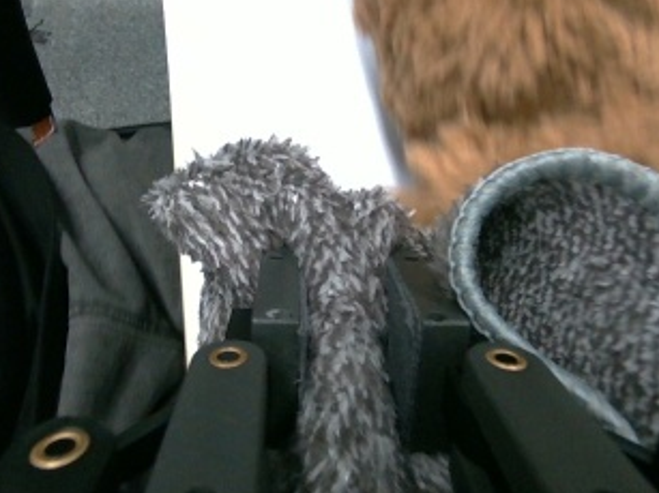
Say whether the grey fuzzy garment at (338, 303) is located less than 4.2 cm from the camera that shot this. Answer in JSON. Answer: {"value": false}
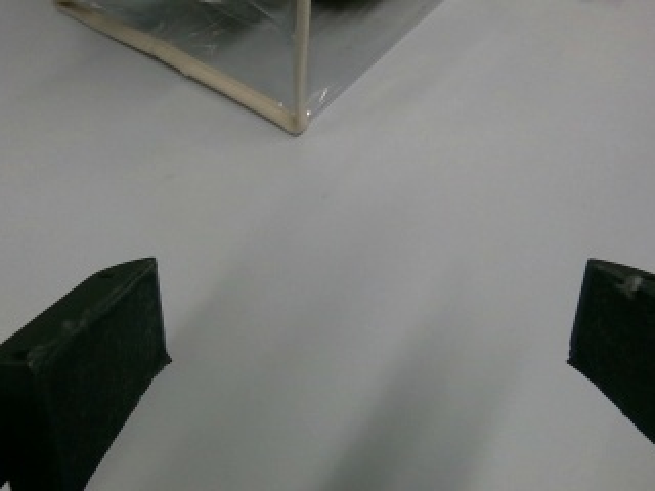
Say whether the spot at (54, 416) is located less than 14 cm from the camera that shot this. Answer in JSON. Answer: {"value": true}
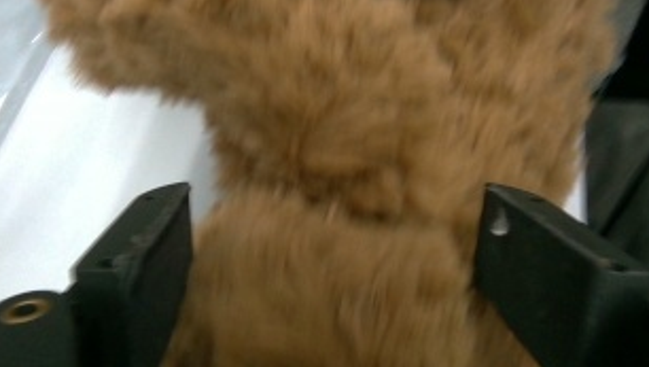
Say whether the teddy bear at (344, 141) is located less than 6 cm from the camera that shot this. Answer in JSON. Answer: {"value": false}
